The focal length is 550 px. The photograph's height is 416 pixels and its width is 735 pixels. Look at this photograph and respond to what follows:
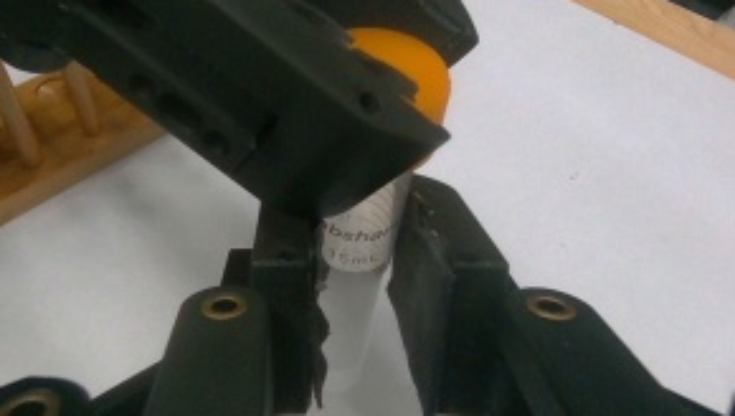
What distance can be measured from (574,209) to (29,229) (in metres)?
0.258

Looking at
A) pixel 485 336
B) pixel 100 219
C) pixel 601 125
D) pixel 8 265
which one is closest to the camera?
pixel 485 336

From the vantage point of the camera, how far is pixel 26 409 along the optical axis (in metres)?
0.067

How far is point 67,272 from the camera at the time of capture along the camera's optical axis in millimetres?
224

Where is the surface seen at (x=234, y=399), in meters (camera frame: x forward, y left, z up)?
(0.067, 0.017, -0.024)

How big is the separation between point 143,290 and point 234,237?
0.046 meters

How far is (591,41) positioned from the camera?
37.5 centimetres

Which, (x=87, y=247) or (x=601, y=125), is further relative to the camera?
(x=601, y=125)

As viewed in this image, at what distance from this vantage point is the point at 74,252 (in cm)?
23.0

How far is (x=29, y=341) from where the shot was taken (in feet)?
0.670

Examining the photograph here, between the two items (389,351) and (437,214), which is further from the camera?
(389,351)

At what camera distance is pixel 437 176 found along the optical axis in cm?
28.6

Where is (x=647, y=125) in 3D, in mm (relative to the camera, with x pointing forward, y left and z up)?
(329, -156, 47)

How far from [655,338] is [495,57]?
0.187 metres

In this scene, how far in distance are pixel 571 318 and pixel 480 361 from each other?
1.9cm

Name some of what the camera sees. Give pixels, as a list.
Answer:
- clear tube [361, 270]

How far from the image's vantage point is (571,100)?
33.5cm

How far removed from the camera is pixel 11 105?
0.209m
